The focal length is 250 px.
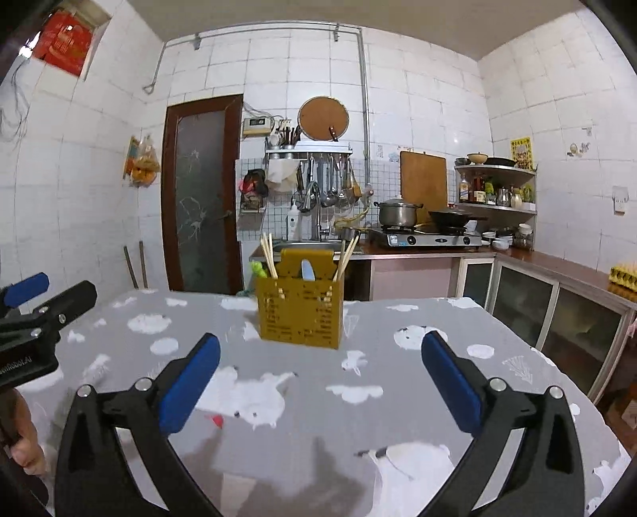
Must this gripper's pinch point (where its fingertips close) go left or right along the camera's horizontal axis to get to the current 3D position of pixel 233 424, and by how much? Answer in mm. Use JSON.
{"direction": "left", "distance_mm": 105}

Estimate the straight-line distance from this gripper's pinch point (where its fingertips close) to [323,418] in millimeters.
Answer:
203

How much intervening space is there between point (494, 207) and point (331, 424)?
189.3 centimetres

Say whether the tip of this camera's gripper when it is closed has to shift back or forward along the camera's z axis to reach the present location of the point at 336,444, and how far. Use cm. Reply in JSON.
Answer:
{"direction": "forward", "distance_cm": 8.6}

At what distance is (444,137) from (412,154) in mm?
400

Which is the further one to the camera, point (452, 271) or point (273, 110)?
point (273, 110)

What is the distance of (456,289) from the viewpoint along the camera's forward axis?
4.404 feet

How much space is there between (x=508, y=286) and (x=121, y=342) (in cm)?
182.7

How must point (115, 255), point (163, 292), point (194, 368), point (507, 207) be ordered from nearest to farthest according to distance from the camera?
point (194, 368), point (163, 292), point (115, 255), point (507, 207)

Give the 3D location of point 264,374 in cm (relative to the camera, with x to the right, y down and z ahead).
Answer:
(-8.4, 17.4, 34.0)

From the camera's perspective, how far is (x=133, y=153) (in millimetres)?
1336

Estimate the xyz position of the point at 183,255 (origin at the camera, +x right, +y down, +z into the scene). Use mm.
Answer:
(-1056, -47, 1698)

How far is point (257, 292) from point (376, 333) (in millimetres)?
242

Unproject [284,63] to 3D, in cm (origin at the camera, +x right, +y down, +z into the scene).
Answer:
(-27.5, -153.5, 142.6)

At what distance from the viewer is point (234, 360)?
1.214 feet

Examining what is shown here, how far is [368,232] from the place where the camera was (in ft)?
5.458

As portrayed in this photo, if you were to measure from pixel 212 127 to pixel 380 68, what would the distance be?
1416mm

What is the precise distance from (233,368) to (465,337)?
44.0cm

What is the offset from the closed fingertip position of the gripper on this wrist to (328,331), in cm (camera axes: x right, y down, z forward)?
(1.5, 8.7, 28.9)

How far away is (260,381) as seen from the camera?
1.061 ft

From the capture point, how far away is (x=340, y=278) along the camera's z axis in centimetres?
41.2

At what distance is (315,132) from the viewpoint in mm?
1570

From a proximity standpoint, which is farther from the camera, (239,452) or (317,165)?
(317,165)

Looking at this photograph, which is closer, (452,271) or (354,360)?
(354,360)

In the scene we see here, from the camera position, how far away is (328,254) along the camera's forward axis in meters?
0.467

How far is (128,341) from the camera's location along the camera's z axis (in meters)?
0.370

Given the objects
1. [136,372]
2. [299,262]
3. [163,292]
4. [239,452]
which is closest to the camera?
[239,452]
